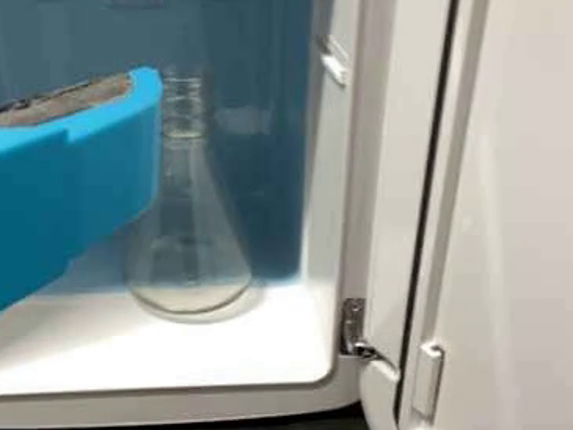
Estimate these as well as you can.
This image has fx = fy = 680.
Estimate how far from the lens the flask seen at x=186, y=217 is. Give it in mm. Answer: 412
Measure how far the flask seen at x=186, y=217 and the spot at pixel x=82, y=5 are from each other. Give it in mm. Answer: 137
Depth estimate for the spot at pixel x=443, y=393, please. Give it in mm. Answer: 321
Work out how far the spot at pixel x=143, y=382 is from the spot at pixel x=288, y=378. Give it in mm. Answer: 78
